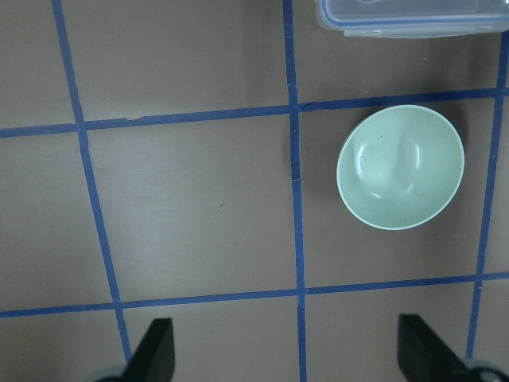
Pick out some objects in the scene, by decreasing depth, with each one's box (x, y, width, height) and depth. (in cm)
- light green bowl: [336, 105, 128, 125]; 44.0 cm
- clear plastic container: [315, 0, 194, 38]; 32.9 cm

